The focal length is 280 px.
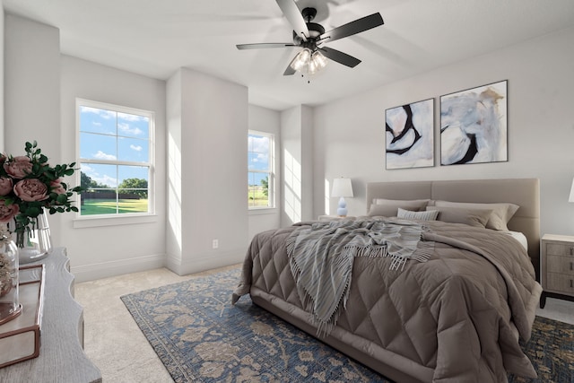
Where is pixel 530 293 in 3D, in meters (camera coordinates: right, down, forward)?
(1.73, 0.73, 2.01)

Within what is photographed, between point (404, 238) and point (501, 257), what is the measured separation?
2.03ft

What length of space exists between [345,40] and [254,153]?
2785mm

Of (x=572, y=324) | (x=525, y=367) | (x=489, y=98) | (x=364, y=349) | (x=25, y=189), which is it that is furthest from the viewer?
(x=489, y=98)

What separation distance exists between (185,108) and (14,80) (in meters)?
1.62

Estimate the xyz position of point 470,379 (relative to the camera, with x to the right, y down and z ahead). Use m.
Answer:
(0.78, 0.80, 1.20)

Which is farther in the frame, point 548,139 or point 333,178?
point 333,178

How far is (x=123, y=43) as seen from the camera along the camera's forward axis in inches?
122

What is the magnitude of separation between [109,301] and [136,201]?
1.50 metres

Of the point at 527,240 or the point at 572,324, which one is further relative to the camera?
the point at 527,240

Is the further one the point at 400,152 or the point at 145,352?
the point at 400,152

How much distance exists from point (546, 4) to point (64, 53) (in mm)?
4953

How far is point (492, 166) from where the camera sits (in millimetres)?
3322

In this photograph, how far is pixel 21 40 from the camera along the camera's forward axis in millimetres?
2684

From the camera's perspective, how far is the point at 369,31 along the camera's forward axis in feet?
9.46

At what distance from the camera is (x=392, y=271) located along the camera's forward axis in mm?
1580

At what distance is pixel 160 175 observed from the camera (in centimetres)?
404

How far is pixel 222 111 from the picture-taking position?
4125 millimetres

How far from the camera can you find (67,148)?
3.32 meters

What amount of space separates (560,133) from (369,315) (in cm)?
297

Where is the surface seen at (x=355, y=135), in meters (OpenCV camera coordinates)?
(1.15, -0.93, 4.73)

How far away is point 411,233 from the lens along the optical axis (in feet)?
6.68

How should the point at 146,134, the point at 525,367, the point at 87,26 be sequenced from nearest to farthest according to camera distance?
the point at 525,367, the point at 87,26, the point at 146,134
